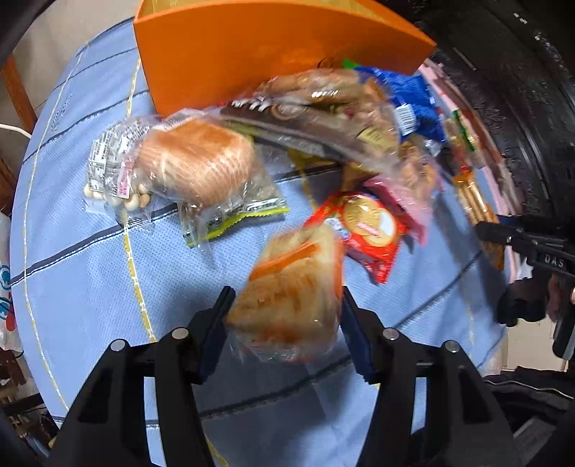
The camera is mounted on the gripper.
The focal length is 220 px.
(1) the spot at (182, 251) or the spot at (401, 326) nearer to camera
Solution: The spot at (182, 251).
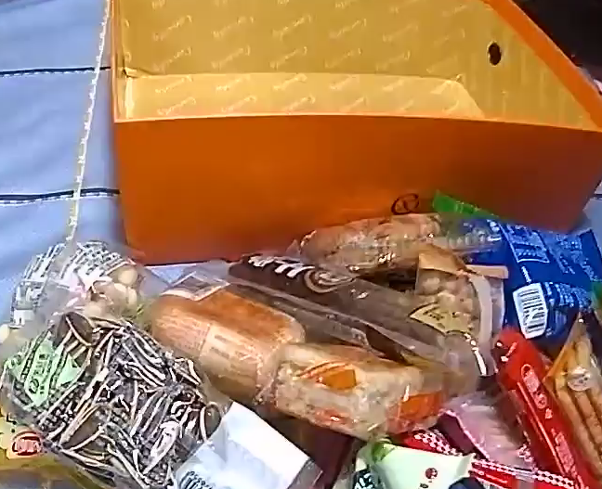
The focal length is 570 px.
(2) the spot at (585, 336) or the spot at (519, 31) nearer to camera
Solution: The spot at (585, 336).
